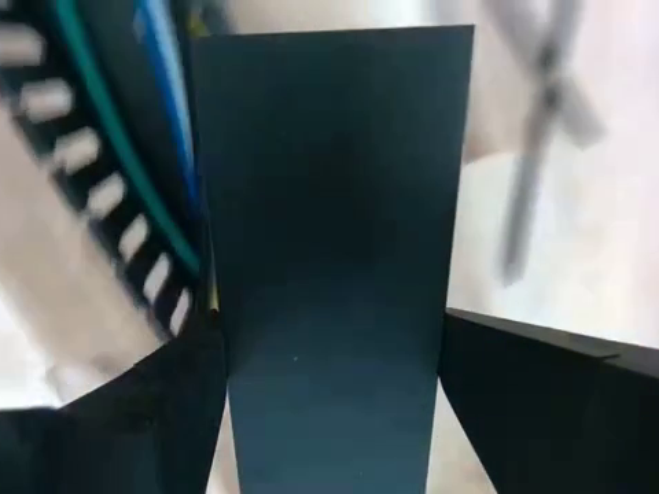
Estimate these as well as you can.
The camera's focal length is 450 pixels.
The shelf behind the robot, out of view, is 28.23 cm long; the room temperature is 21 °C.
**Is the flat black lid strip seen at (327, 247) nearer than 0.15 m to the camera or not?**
Yes.

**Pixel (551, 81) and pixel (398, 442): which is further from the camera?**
Looks like pixel (551, 81).

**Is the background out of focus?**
Yes, the background is blurry.

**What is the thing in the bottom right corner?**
A black gripper finger

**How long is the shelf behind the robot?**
The shelf behind the robot is 28.23 cm long.

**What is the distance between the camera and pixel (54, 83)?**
About 0.13 m from the camera.

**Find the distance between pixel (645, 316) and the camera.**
0.19 m from the camera.

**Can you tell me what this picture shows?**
A dark, flat rectangular object sits between two black gripper fingers, with a blurry pale background that has a black-and-white striped shape, blue and green bands, and a grey crossed shape.

